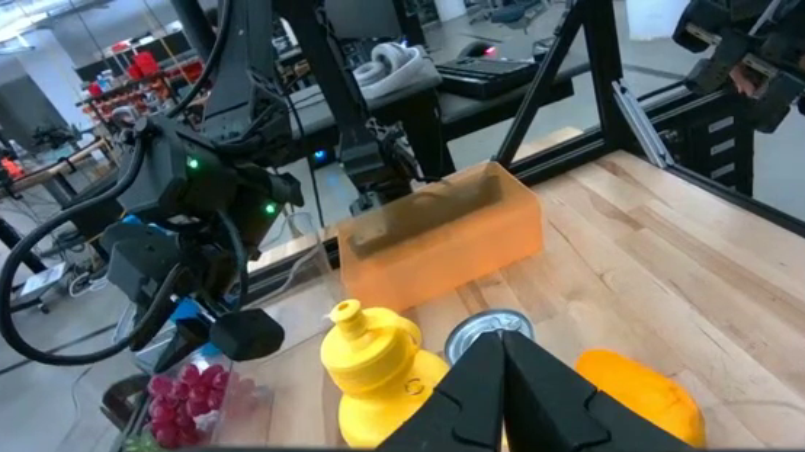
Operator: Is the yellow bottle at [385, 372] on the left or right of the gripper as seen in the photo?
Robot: left
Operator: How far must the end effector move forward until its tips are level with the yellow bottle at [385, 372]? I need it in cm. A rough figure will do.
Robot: 11
